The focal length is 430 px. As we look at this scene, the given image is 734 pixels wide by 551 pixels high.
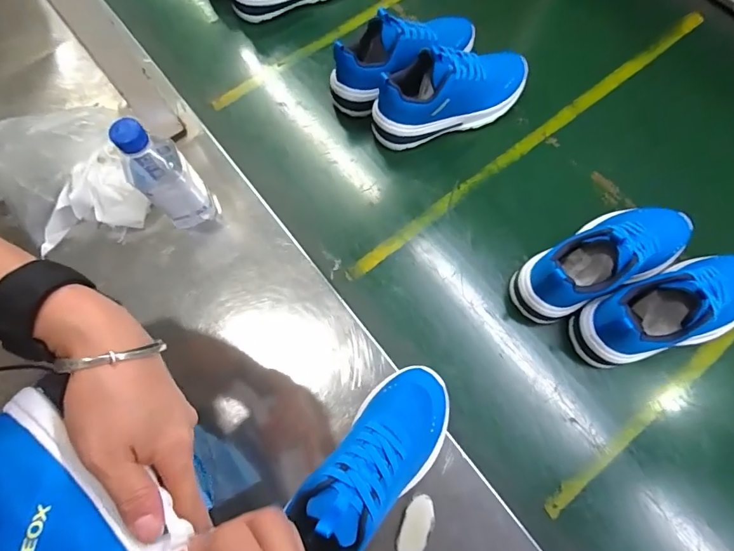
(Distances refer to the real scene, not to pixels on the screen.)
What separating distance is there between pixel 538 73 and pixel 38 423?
1091mm

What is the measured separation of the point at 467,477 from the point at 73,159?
0.61 metres

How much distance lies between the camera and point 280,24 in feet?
2.37

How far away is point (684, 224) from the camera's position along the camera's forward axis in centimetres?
52.2

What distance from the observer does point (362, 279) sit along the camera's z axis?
55.4 centimetres

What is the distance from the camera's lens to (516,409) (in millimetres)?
493

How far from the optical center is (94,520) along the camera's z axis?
0.23 metres

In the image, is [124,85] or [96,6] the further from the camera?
[124,85]

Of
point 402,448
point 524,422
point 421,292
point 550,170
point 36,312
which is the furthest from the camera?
point 550,170

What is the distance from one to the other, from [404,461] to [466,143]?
0.46m

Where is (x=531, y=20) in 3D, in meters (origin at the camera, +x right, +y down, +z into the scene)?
(0.346, -0.538, 0.901)

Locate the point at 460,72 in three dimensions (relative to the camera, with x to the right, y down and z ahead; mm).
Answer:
(119, -260, 547)

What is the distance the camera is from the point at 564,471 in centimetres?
47.6

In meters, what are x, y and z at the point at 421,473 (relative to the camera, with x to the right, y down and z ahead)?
(0.055, 0.201, 0.435)

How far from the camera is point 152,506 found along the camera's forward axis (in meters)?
0.23

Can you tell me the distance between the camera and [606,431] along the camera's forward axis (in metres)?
0.49

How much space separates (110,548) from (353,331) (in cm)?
32.1

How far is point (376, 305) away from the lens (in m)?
0.54

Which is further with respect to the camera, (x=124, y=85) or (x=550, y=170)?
(x=550, y=170)

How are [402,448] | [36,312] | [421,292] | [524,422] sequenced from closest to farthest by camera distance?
[36,312]
[402,448]
[524,422]
[421,292]

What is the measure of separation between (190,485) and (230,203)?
39.9 cm

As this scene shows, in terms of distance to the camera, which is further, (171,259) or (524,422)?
(171,259)

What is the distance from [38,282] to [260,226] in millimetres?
334
